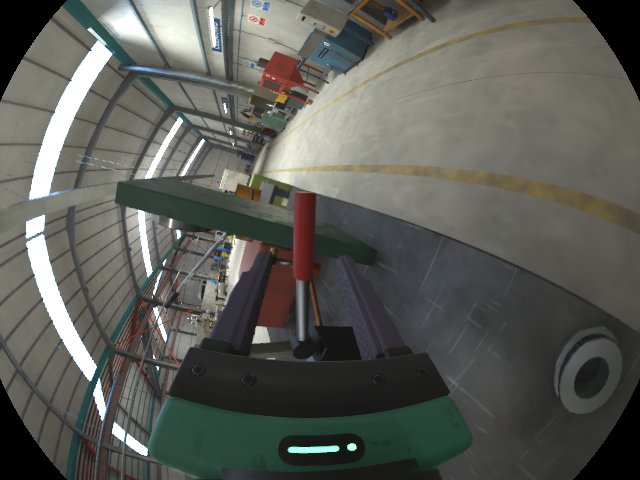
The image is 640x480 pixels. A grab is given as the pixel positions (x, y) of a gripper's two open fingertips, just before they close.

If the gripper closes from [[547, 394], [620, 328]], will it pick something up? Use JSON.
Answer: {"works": true}

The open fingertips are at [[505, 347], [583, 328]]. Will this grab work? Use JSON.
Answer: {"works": false, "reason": "finger_hits_object"}

